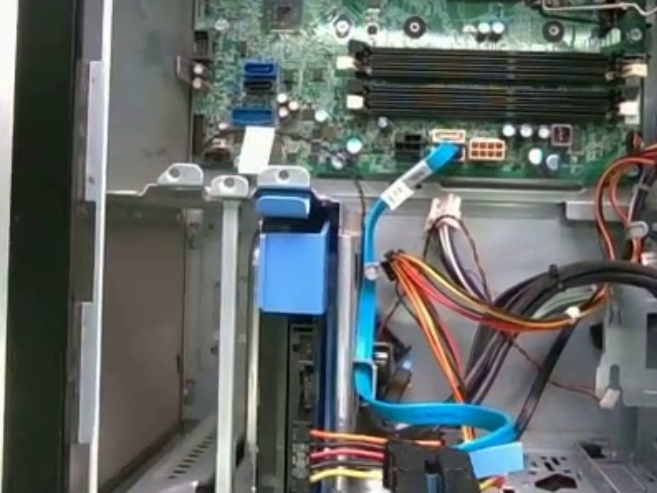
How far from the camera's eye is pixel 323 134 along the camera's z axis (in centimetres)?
35.5

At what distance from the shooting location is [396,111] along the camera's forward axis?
0.346 metres

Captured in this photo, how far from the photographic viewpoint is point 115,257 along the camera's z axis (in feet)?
0.927

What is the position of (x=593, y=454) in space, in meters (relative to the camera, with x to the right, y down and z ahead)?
(0.144, 0.113, 0.348)

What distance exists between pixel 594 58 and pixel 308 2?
15.8cm

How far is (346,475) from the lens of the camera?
0.216 metres

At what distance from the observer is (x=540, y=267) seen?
0.356 metres

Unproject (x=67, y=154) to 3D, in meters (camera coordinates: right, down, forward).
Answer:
(-0.080, -0.029, 0.208)

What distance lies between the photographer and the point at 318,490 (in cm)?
21.8

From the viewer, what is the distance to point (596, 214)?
1.082 ft

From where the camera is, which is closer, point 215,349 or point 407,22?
point 407,22

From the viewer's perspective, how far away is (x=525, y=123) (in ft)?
1.119

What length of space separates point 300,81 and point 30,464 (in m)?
0.227

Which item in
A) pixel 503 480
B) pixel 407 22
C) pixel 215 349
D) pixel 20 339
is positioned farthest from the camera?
pixel 215 349

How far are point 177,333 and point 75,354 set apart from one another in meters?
0.155

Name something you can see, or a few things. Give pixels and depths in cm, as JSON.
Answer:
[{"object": "disk", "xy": [297, 387], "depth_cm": 22.3}]

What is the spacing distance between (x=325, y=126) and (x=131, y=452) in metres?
0.185

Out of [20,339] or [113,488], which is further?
[113,488]
